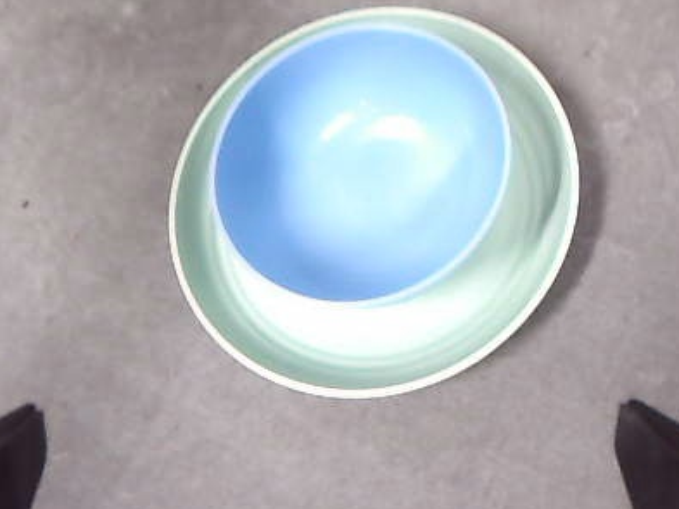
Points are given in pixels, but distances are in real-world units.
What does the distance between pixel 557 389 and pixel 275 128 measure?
0.597 feet

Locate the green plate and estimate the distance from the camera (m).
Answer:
(334, 349), 0.378 m

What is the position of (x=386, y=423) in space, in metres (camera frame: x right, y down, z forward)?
(0.022, 0.079, 0.363)

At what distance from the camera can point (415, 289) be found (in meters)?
0.32

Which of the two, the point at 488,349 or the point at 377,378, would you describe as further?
the point at 377,378

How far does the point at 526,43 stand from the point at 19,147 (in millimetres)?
298

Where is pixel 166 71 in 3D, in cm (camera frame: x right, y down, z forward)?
(-10.1, -10.8, 45.4)

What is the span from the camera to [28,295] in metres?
0.43

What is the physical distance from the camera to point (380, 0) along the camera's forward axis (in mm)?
433

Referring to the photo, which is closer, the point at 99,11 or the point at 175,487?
the point at 175,487

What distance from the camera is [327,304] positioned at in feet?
1.12

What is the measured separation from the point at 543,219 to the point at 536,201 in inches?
0.43

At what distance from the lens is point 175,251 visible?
0.39 metres

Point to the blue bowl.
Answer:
[363, 163]

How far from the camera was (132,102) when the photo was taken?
454 mm

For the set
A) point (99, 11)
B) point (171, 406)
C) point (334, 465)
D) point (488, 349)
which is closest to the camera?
point (488, 349)

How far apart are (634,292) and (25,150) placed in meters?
0.35

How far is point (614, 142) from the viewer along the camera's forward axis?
37.5 centimetres

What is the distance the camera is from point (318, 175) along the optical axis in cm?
40.7
